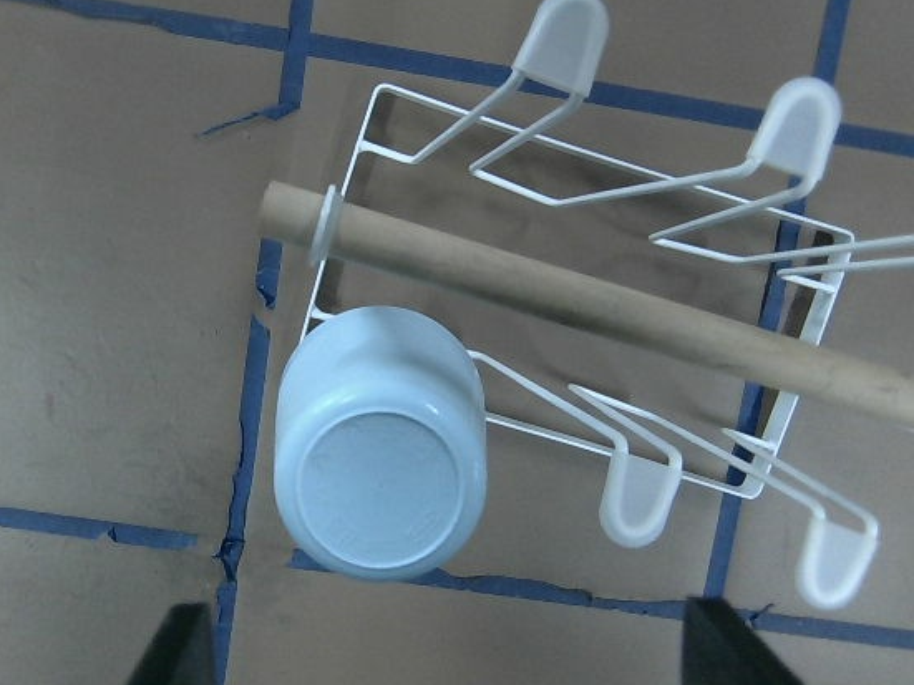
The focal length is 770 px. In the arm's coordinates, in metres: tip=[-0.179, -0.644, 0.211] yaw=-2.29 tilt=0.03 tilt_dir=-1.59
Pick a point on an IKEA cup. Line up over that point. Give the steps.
IKEA cup: pixel (380, 465)
Spot straight below the gripper: (428, 548)
Gap right in the image ≈ -0.012 m
Gap up in the image ≈ 0.023 m
Image right, in the arm's axes = (cos(yaw), sin(yaw)) = (cos(-2.29), sin(-2.29)) = (-0.659, -0.752)
Image up, in the arm's axes = (-sin(yaw), cos(yaw)) = (0.752, -0.659)
Move = gap right × image right + gap up × image up = -0.012 × (-0.659, -0.752) + 0.023 × (0.752, -0.659) = (0.025, -0.006) m
New position = tip + move = (-0.179, -0.644) + (0.025, -0.006) = (-0.154, -0.650) m
Distance to move = √(0.025² + (-0.006)²) = 0.026 m
Lined up before the move (within 0.02 m)? 0.026 ≥ 0.02, so no
